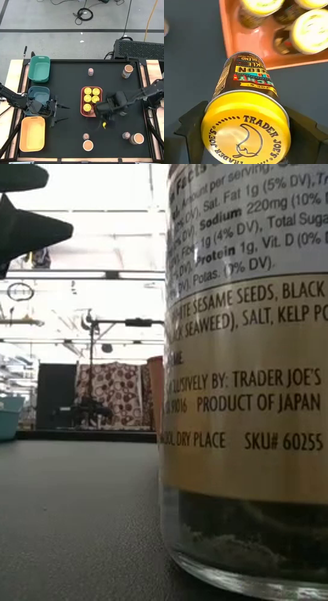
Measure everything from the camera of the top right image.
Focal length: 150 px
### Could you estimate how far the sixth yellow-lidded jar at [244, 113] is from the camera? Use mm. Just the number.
68

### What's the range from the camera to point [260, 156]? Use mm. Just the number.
79

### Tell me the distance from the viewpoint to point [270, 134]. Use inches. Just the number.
2.8

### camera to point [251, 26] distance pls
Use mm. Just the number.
254

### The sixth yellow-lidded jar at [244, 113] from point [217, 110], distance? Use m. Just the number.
0.013

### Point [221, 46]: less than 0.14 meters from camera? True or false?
false

